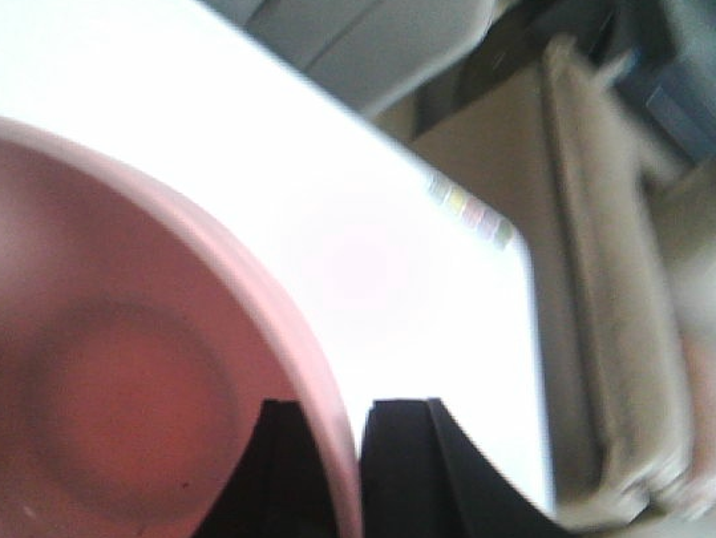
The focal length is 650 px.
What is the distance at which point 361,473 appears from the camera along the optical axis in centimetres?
9.7

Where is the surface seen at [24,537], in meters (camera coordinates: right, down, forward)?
(-0.082, 0.066, 0.159)

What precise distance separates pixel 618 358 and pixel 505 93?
698mm

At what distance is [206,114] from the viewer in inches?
21.38

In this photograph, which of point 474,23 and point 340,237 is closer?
point 340,237

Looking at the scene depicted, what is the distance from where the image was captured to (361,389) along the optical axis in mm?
548

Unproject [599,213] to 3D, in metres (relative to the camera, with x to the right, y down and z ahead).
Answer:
(0.467, -0.108, 1.286)

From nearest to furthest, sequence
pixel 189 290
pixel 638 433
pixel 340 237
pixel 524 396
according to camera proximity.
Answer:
pixel 189 290 < pixel 340 237 < pixel 524 396 < pixel 638 433

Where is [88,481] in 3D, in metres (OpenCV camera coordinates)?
(-0.070, 0.055, 0.169)

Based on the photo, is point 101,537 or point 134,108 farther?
point 134,108

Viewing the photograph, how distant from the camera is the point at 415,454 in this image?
3.93 inches

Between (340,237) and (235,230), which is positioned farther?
(340,237)

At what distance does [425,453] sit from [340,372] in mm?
443

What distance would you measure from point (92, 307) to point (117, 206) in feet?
0.115

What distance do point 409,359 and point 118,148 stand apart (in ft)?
1.019

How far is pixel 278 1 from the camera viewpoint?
103.8 cm

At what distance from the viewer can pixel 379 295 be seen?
0.611 m

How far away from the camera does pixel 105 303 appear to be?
165 millimetres

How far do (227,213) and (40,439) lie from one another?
0.361 meters

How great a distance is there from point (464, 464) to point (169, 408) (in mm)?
99

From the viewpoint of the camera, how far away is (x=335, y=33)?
3.429 feet

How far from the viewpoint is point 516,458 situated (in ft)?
2.171

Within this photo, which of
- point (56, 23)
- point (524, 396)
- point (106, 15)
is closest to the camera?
point (56, 23)
